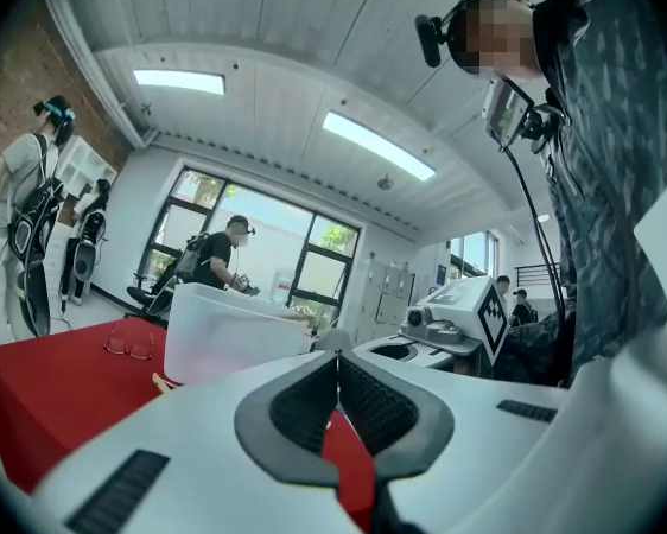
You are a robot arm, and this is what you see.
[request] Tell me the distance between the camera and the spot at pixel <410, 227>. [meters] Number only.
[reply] 3.92
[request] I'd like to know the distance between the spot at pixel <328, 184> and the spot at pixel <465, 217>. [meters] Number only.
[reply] 2.63
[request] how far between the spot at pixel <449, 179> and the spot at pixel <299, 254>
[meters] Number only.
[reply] 2.97
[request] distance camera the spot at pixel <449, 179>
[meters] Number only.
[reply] 2.23
